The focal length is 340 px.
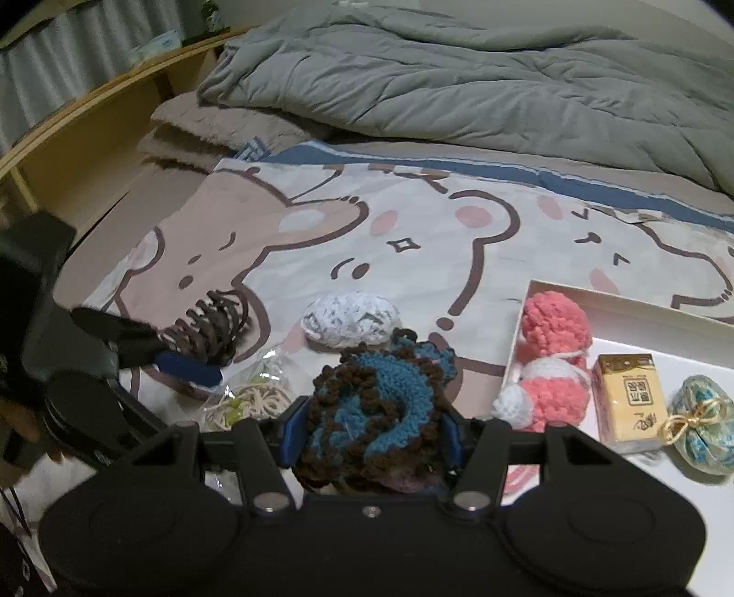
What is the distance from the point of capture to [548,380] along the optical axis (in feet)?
0.608

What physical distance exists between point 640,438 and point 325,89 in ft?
2.264

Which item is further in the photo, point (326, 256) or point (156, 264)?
point (156, 264)

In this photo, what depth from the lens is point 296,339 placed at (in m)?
0.305

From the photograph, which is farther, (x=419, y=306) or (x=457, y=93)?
(x=457, y=93)

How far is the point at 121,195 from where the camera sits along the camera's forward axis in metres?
0.649

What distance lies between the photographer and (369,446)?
0.362 ft

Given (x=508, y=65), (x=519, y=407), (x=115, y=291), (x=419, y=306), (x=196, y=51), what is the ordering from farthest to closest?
(x=196, y=51) → (x=508, y=65) → (x=115, y=291) → (x=419, y=306) → (x=519, y=407)

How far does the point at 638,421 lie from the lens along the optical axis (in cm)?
17.3

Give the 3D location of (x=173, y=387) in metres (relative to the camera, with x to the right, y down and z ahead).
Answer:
(-0.198, 0.067, 0.289)

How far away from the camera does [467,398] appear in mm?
243

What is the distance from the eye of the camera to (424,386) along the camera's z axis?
0.122 m

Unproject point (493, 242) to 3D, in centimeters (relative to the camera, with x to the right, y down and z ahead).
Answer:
(12.7, -8.2, 34.4)

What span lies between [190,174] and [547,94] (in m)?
0.775

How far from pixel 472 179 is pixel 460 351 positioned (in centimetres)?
26.4

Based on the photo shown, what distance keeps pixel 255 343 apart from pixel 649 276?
0.420 meters

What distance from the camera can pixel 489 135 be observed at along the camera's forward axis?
1.714 ft

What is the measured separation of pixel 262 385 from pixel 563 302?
0.741 feet

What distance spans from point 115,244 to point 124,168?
481mm

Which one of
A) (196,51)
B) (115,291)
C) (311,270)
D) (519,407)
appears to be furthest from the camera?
(196,51)

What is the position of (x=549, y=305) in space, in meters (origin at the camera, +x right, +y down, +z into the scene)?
(0.121, -0.010, 0.215)

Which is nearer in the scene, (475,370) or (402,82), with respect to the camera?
(475,370)

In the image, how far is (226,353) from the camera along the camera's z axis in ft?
1.009
